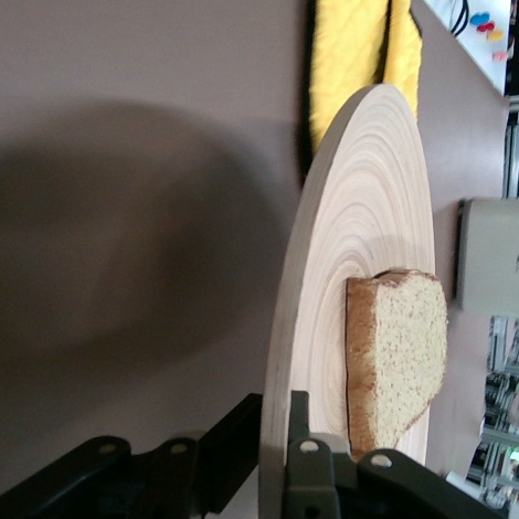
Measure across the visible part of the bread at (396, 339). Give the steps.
Real span ≈ 9.6 cm
Edges: (396, 271), (396, 442)
Span in the image = 442 - 271 = 171 px
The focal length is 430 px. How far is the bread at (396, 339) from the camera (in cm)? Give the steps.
Depth = focal length * real span / span in the image = 430 * 9.6 / 171 = 24.1 cm
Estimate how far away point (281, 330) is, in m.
0.12
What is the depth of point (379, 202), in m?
0.24
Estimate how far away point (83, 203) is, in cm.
19.2
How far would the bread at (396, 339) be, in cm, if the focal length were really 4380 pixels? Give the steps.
Depth = focal length * real span / span in the image = 4380 * 9.6 / 171 = 245.9 cm
